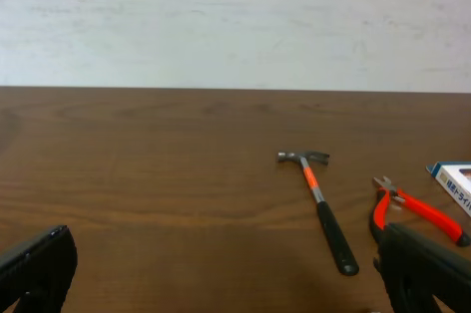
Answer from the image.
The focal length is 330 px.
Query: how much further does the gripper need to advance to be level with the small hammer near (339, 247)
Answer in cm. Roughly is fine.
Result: Close to 15 cm.
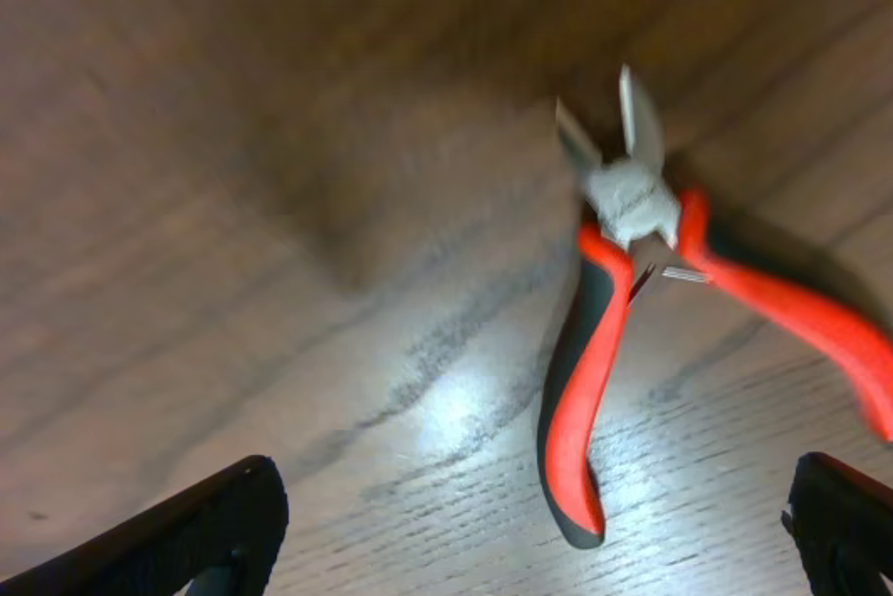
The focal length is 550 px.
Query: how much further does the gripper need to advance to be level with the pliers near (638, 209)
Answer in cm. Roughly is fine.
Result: Close to 3 cm.
